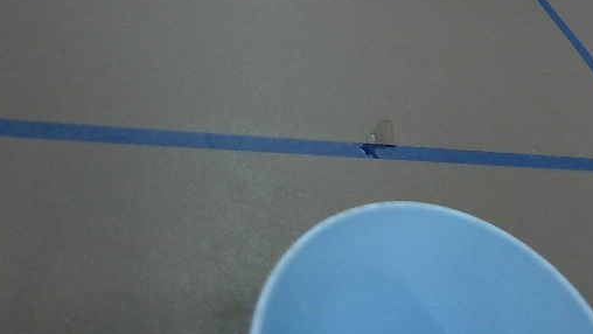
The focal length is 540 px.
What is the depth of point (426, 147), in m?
0.28
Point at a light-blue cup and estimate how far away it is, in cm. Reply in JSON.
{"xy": [399, 298], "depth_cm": 15.3}
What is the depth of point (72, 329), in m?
0.17
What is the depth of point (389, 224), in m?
0.14
